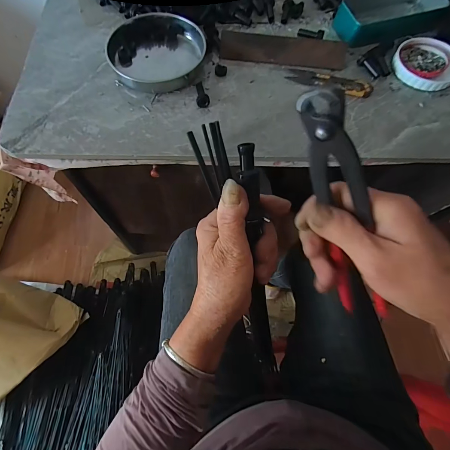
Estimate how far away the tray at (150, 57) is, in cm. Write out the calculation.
Endpoints: (106, 51), (206, 51)
Real size ~ 14.8 cm
Size in pixels = 206 - 106 = 100 px
Focal length ~ 280 px
Distance = focal length * real size / size in pixels = 280 * 14.8 / 100 = 41.4 cm
